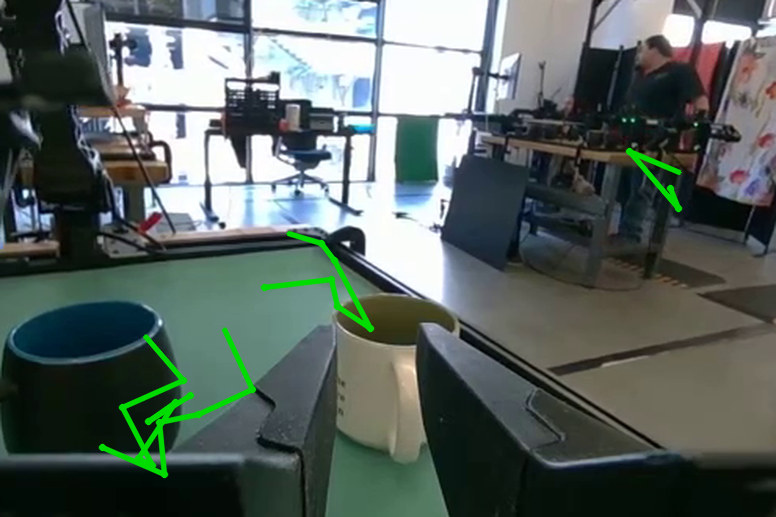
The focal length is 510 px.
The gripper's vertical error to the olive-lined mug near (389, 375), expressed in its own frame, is 13.5cm down.
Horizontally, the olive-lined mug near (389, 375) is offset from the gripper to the right.
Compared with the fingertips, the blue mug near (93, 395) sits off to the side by 13.7cm left.
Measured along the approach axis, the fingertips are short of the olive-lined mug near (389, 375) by 20.7cm.
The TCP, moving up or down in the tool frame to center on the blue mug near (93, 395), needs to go 9.7cm down.
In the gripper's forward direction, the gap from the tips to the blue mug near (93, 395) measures 12.5cm.
